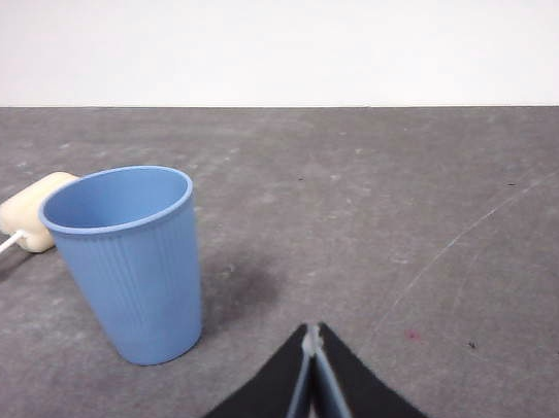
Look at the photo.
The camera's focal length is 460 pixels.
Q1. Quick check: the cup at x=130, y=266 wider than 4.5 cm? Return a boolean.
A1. True

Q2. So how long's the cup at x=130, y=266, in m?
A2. I'd put the cup at x=130, y=266 at 0.124 m.

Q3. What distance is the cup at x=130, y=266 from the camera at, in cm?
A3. Estimated at 24.3 cm.

